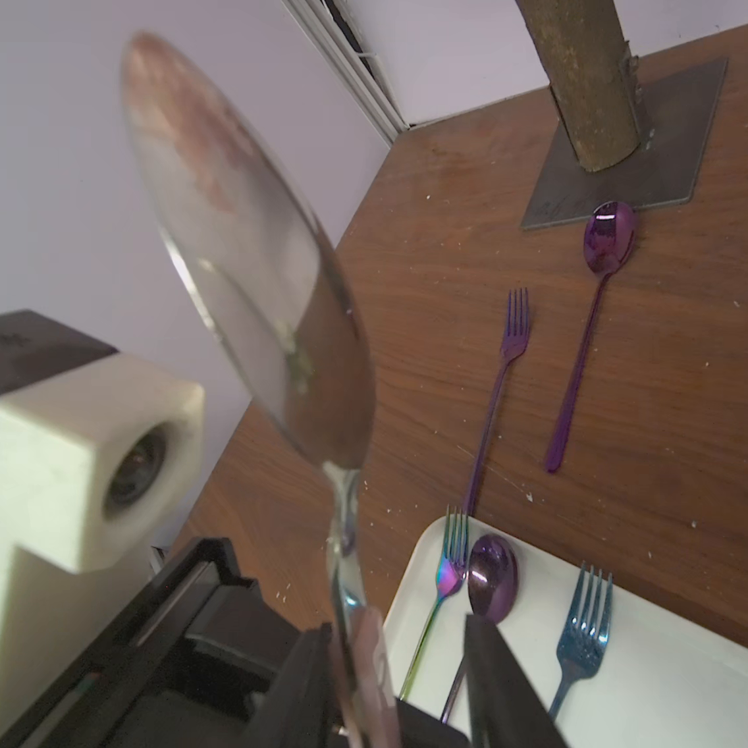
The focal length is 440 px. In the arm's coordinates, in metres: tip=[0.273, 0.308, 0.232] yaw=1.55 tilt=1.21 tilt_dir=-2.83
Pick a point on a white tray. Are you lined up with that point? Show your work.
White tray: at (691, 714)
Spot straight below the gripper: (653, 704)
Gap right in the image ≈ 0.016 m
Gap up in the image ≈ -0.005 m
Image right, in the arm's axes = (cos(yaw), sin(yaw)) = (cos(1.55), sin(1.55)) = (0.021, 1.000)
Image up, in the arm's axes = (-sin(yaw), cos(yaw)) = (-1.000, 0.021)
Move = gap right × image right + gap up × image up = 0.016 × (0.021, 1.000) + (-0.005) × (-1.000, 0.021) = (0.005, 0.016) m
Goal = tip + move = (0.273, 0.308) + (0.005, 0.016) = (0.278, 0.324) m
Distance to move = √(0.005² + 0.016²) = 0.017 m
Lined up (within 0.02 m)? 0.017 < 0.02, so yes
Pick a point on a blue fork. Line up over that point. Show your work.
Blue fork: at (586, 629)
Spot straight below the gripper: (653, 704)
Gap right in the image ≈ -0.023 m
Gap up in the image ≈ 0.034 m
Image right, in the arm's axes = (cos(yaw), sin(yaw)) = (cos(1.55), sin(1.55)) = (0.021, 1.000)
Image up, in the arm's axes = (-sin(yaw), cos(yaw)) = (-1.000, 0.021)
Move = gap right × image right + gap up × image up = -0.023 × (0.021, 1.000) + 0.034 × (-1.000, 0.021) = (-0.034, -0.022) m
Goal = tip + move = (0.273, 0.308) + (-0.034, -0.022) = (0.239, 0.286) m
Distance to move = √((-0.034)² + (-0.022)²) = 0.040 m
Lined up already (within 0.02 m)? 0.040 ≥ 0.02, so no
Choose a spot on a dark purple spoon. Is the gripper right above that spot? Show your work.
Dark purple spoon: at (494, 563)
Spot straight below the gripper: (653, 704)
Gap right in the image ≈ -0.063 m
Gap up in the image ≈ 0.071 m
Image right, in the arm's axes = (cos(yaw), sin(yaw)) = (cos(1.55), sin(1.55)) = (0.021, 1.000)
Image up, in the arm's axes = (-sin(yaw), cos(yaw)) = (-1.000, 0.021)
Move = gap right × image right + gap up × image up = -0.063 × (0.021, 1.000) + 0.071 × (-1.000, 0.021) = (-0.072, -0.062) m
Goal = tip + move = (0.273, 0.308) + (-0.072, -0.062) = (0.201, 0.246) m
Distance to move = √((-0.072)² + (-0.062)²) = 0.095 m
Lined up (within 0.02 m)? 0.095 ≥ 0.02, so no
